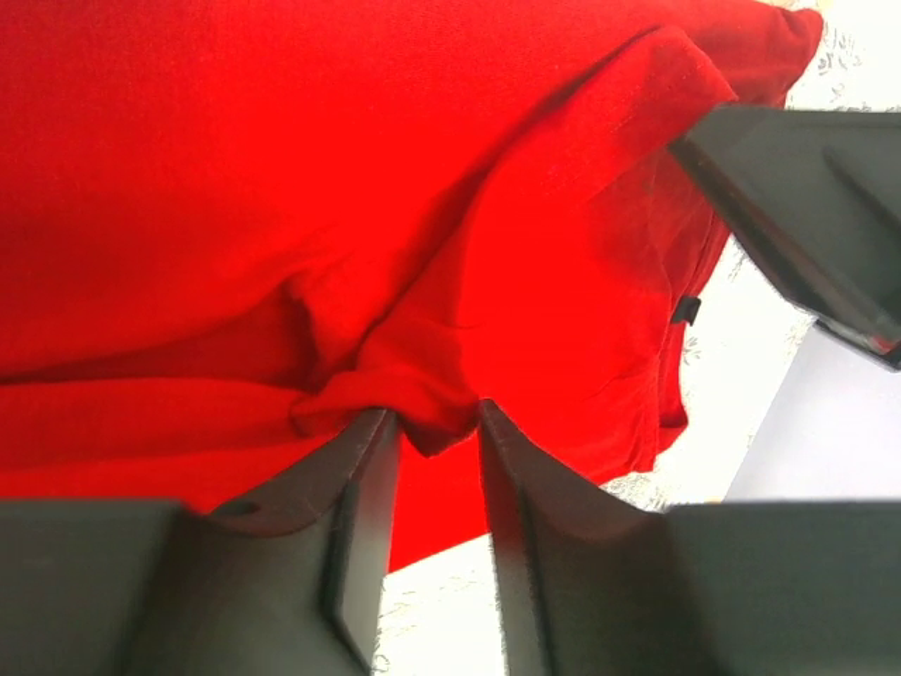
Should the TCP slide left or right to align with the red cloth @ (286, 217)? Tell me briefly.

With respect to the fingers, the red cloth @ (286, 217) is located on the left.

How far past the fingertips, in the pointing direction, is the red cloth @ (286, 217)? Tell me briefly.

The approach-axis offset between the TCP and the red cloth @ (286, 217) is 27 mm.

